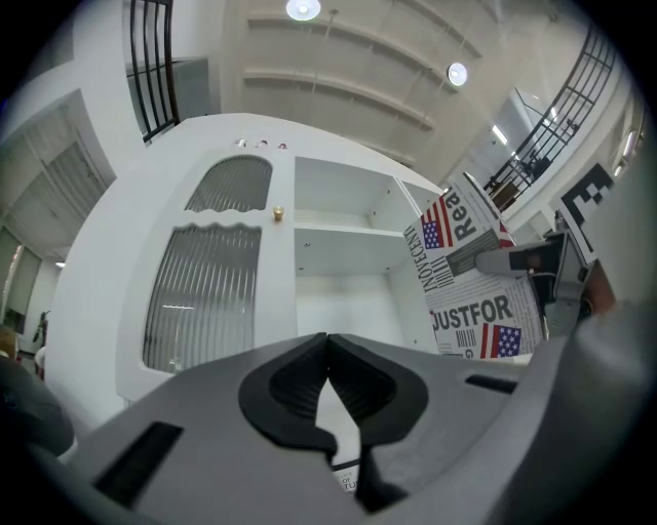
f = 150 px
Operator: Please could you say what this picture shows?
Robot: It is a fisheye view past a gripper's dark jaws towards a white cabinet with a ribbed panel door and open shelves, with a newsprint-patterned item held at the right.
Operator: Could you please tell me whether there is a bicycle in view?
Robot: No, there is no bicycle in view.
Operator: Tell me how far into the scene the point located at (467, 278) sits, measured from the camera.
Robot: roughly 17.9 cm
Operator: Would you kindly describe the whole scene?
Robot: A grey gripper with black jaws fills the bottom of a wide, rounded view, facing a white cabinet that has a ribbed panel door with a gold-coloured knob and empty open shelves. To the right, another gripper-like device is next to an item printed with newspaper-style text and American flags. The surrounding room is mostly white, with dark railings higher up and round lights on the ceiling.
